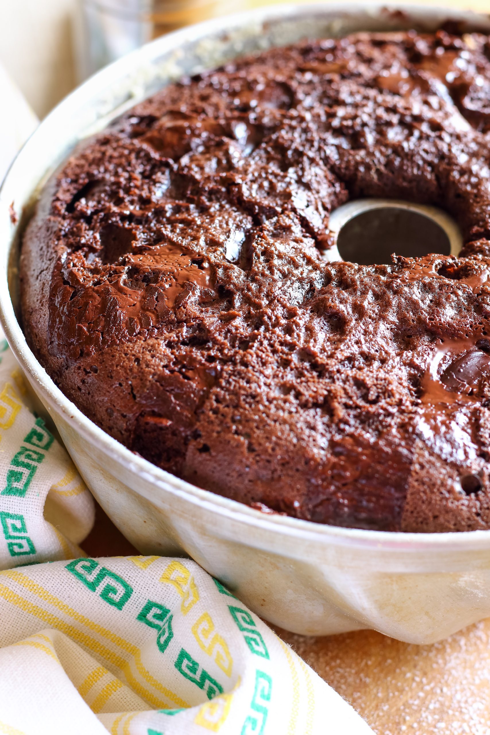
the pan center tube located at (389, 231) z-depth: 13.4 inches.
